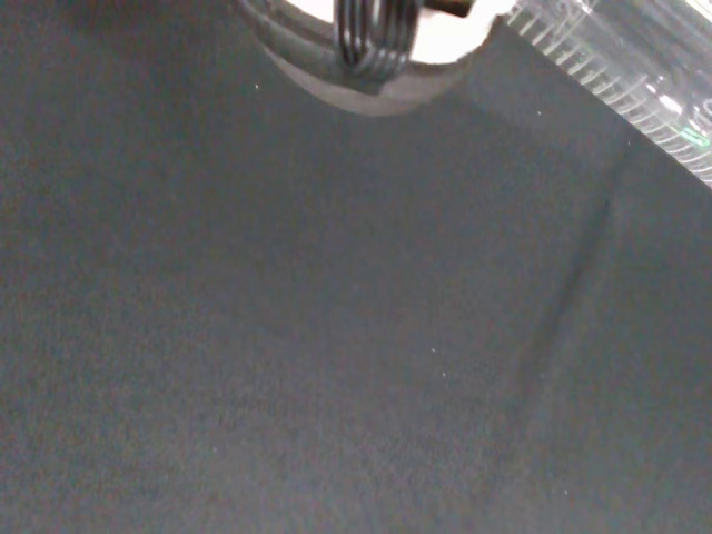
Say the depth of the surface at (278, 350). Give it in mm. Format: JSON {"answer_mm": 294}
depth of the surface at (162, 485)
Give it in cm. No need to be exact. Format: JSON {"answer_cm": 29}
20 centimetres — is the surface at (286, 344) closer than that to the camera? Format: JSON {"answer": false}
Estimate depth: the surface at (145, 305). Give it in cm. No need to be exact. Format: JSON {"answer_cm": 28}
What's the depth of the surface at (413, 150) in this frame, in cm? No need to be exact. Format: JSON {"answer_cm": 30}
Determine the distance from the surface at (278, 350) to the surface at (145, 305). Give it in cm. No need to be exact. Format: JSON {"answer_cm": 6}
